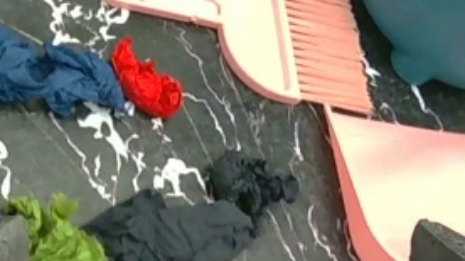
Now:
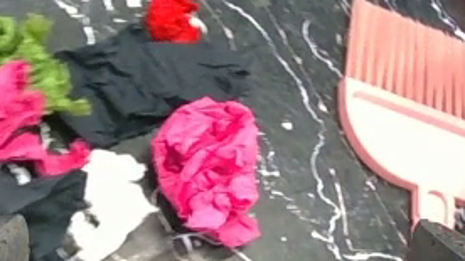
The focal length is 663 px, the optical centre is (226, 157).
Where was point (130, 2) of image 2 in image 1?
[156, 183]
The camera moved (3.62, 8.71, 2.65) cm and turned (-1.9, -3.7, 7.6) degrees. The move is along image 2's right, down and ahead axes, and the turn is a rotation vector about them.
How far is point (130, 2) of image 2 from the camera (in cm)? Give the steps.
Same point in image 1: (156, 183)
Lens distortion: small
Corrected for the turn = (156, 183) rotated by (1.9, 3.7, -7.6) degrees = (202, 167)
Parallax in y = 167 - 2 = 165 px
Pixels from centre = 167 - 157 = 10 px
Depth = (focal length × move down - pixels from centre × move ahead) / parallax = (663 × 8.71 - 10 × 2.65) / 165 = (5774.73 - 26.5) / 165 = 5748.23 / 165 = 34.8 cm
